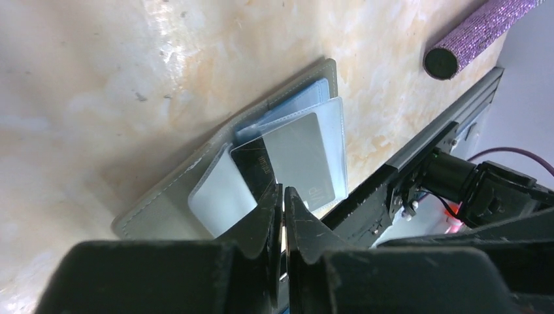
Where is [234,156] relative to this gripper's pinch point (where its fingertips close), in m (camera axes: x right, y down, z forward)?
(-0.027, -0.020, 0.009)

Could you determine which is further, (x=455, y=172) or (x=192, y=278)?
(x=455, y=172)

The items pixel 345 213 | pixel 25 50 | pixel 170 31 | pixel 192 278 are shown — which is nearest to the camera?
pixel 192 278

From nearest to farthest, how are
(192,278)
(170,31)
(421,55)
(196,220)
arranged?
(192,278), (170,31), (196,220), (421,55)

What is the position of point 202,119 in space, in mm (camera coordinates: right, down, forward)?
(-40, -19, 144)

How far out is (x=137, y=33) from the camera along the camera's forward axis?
10.9cm

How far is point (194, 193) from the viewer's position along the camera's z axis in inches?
5.82

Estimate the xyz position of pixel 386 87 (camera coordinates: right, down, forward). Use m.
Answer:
(0.098, -0.064, 0.263)

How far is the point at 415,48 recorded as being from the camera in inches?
10.65

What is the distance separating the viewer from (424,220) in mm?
618

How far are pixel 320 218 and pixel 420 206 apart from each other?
1.112 ft

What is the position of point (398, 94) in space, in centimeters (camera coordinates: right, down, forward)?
(11.9, -6.4, 28.7)

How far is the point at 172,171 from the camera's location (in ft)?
0.47

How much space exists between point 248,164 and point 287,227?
0.08m

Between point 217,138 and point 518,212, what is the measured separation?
36.9 cm

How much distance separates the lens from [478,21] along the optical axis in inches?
11.44

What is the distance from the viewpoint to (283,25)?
0.506ft

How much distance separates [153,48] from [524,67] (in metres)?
0.67

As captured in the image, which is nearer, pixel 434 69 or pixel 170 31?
pixel 170 31

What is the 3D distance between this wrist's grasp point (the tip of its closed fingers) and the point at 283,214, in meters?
0.04

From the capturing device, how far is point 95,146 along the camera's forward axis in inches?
4.54

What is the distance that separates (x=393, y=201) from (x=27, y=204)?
0.38 m

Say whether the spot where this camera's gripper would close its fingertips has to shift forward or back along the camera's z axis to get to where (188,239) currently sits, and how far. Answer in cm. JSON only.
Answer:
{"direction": "forward", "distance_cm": 1.8}

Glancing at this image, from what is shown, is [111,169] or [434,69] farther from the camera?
[434,69]

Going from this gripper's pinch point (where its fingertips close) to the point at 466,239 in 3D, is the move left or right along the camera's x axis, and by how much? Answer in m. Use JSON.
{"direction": "right", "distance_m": 0.095}

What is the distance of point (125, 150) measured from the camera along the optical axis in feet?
0.41
